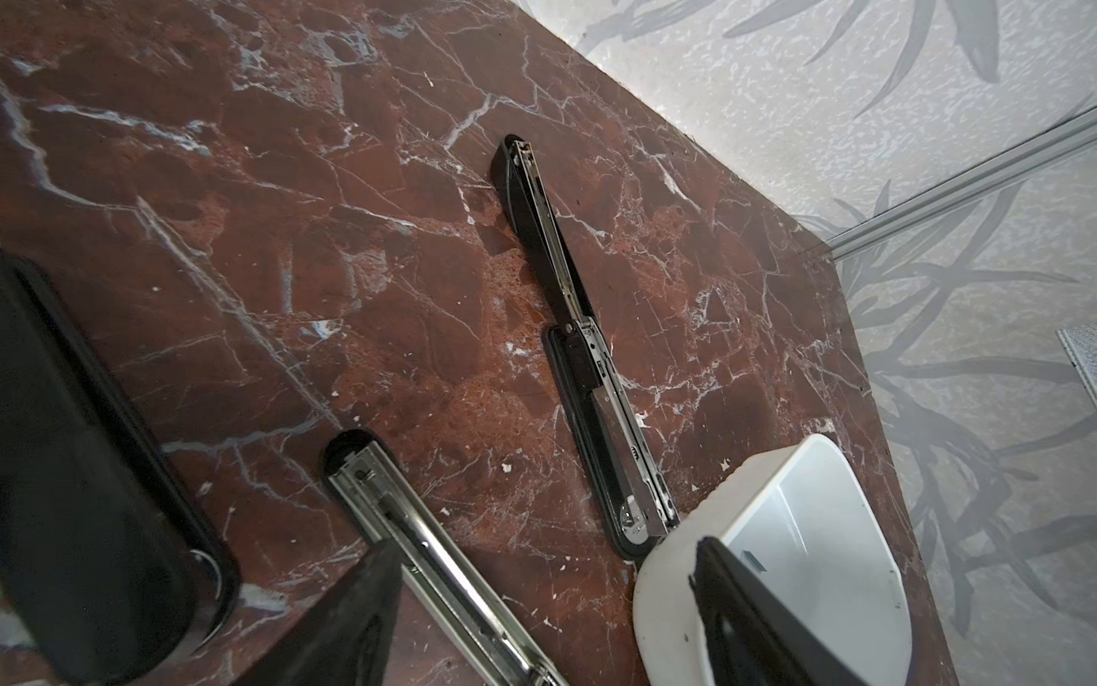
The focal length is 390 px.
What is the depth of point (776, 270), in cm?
53.9
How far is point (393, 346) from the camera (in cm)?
21.8
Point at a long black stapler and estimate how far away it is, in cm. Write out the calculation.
Pixel: (637, 508)
Endpoints: (494, 155), (652, 547)
Apparent size = sqrt((652 - 494)**2 + (547 - 155)**2) = 423 px
True size ~ 28.5 cm
Distance = focal length * true size / apparent size = 390 * 28.5 / 423 = 26.3 cm
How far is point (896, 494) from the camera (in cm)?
53.2
